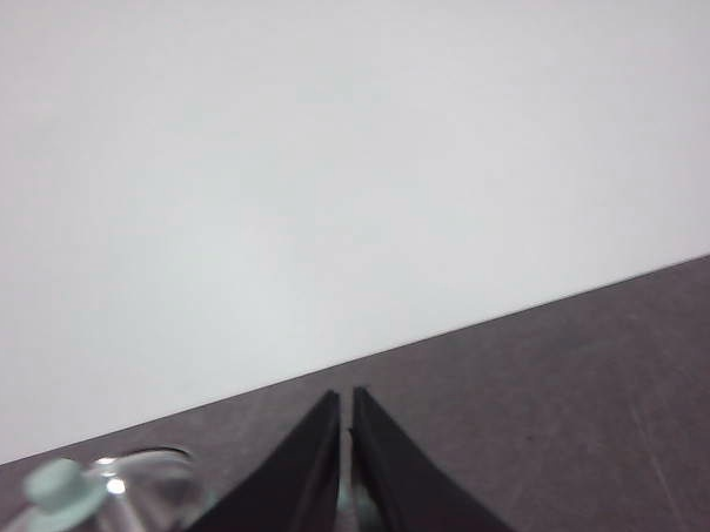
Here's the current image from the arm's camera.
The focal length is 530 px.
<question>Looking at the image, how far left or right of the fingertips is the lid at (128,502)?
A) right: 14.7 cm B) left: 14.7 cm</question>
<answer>B) left: 14.7 cm</answer>
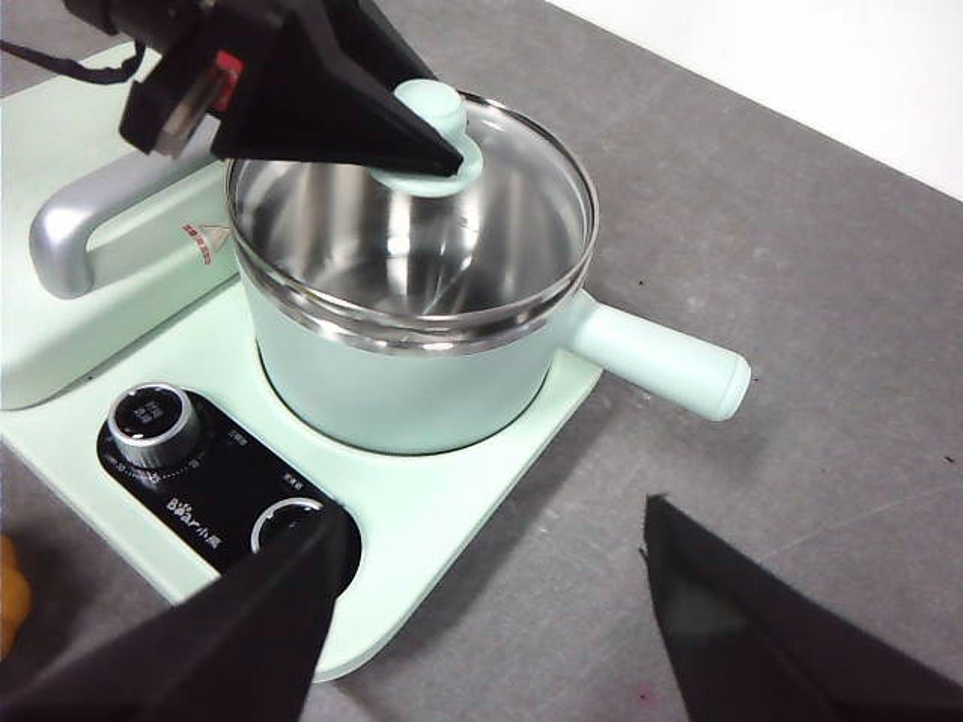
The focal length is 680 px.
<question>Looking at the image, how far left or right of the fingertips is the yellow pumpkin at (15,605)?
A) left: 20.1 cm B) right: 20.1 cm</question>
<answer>A) left: 20.1 cm</answer>
